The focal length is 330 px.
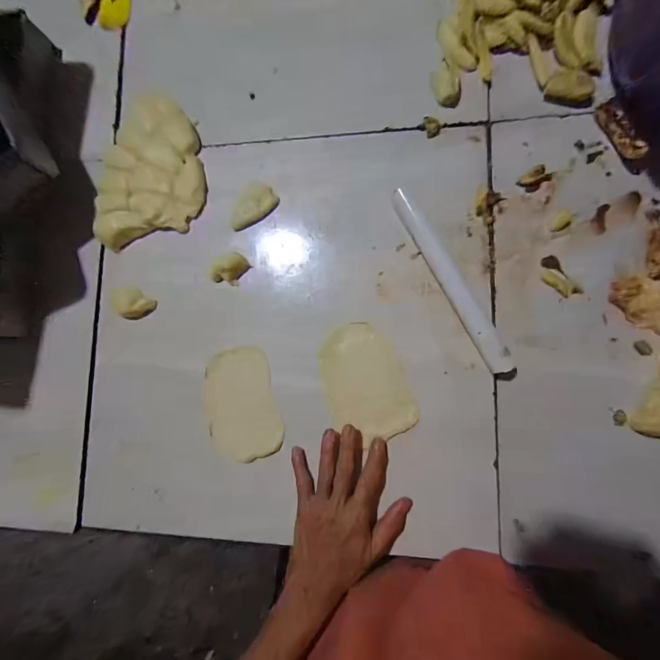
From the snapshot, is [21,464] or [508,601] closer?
[508,601]

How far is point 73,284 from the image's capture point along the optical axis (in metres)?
0.511

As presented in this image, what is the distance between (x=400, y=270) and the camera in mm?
404

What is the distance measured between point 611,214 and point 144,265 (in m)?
0.567

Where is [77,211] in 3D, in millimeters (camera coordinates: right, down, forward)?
(-390, -183, 513)

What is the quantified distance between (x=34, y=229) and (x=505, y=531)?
68.9 cm

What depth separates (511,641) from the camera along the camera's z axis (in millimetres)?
282

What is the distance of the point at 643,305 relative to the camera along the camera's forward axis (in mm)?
350

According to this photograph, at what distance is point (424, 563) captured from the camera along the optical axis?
13.62 inches

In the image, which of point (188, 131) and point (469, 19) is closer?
point (469, 19)

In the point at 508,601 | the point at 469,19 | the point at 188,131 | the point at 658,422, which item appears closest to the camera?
the point at 508,601

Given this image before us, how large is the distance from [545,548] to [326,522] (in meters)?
0.227

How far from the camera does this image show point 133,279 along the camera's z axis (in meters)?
0.445

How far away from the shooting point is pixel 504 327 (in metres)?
0.377

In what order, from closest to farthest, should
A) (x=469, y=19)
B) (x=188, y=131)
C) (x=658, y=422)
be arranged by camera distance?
(x=658, y=422), (x=469, y=19), (x=188, y=131)

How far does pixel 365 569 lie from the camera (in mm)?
344

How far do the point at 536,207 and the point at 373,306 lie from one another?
21.6 centimetres

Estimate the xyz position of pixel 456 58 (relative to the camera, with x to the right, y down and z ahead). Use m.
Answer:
(0.154, -0.331, 0.404)

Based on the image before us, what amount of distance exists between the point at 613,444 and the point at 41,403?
0.716 meters

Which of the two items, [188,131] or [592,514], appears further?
[188,131]

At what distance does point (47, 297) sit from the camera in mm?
471

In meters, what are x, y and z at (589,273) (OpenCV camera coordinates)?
(0.285, -0.062, 0.364)

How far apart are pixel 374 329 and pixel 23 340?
0.458m
